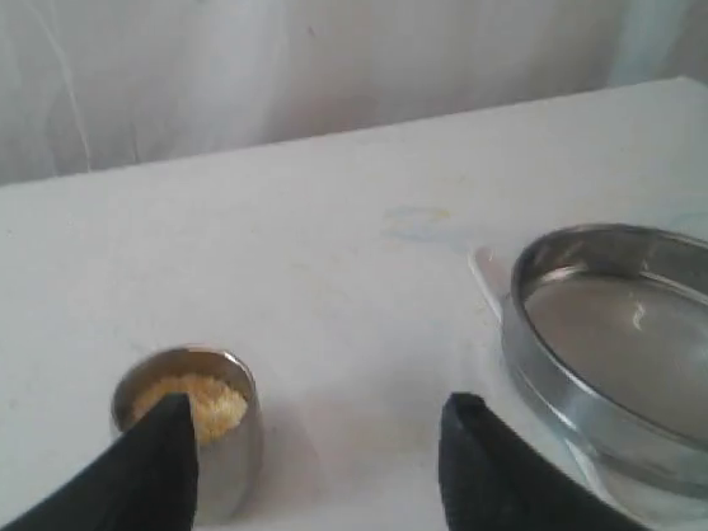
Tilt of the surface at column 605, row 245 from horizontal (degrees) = 86
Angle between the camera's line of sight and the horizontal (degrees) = 37
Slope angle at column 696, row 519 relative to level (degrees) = 2
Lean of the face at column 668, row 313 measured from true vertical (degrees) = 87
